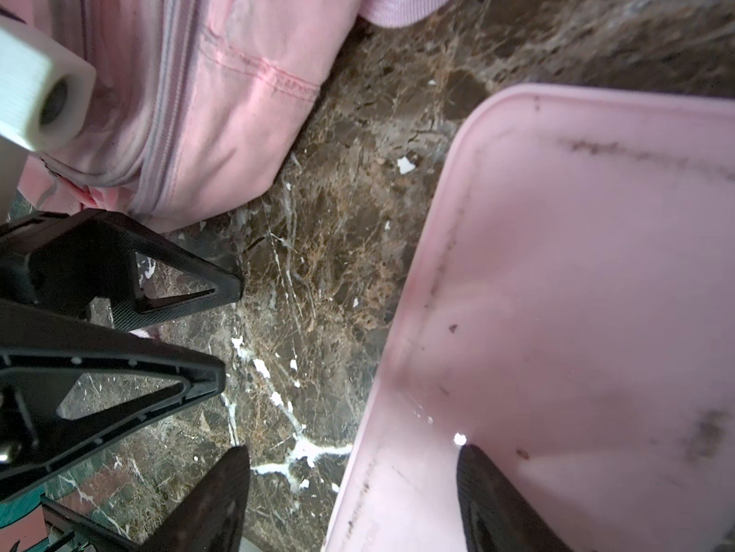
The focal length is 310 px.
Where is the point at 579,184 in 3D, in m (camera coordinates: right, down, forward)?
(0.051, -0.021, 0.078)

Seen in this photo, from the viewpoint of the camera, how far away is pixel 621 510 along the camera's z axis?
78 millimetres

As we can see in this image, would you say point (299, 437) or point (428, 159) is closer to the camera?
point (428, 159)

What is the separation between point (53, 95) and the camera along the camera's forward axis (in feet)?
0.358

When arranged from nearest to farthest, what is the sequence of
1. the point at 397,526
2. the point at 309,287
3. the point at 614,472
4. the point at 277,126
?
the point at 614,472 < the point at 397,526 < the point at 277,126 < the point at 309,287

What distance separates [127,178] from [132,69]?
0.049 meters

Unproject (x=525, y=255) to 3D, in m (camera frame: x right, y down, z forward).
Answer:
(0.042, -0.005, 0.085)

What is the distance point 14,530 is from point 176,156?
807 millimetres

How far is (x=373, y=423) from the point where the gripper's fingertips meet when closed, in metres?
0.024

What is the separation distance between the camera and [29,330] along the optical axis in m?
0.088

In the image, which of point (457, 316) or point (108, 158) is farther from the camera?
point (108, 158)

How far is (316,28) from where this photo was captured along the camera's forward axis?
0.109 metres

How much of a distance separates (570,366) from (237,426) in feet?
0.666

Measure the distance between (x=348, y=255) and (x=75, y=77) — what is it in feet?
0.404

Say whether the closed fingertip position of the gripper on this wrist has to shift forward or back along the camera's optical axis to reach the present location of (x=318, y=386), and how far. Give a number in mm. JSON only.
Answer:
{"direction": "forward", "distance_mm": 73}

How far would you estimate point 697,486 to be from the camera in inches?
2.78

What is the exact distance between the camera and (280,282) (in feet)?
0.569

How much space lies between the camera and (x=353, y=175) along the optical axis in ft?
0.474

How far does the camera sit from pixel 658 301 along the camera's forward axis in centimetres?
7.2

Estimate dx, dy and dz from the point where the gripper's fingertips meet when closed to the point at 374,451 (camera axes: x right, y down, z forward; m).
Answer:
(0.008, 0.008, 0.022)

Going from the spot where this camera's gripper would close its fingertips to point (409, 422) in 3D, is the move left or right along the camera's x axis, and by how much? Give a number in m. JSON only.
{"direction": "right", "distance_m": 0.021}

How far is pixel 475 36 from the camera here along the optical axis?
4.53 inches

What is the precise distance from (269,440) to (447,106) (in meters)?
0.196

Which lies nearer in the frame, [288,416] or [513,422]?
[513,422]

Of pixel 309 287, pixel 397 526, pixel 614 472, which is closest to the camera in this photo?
pixel 614 472

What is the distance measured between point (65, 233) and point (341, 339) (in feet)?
0.448

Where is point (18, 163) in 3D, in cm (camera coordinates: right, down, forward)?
(-14.1, -4.3, 11.8)
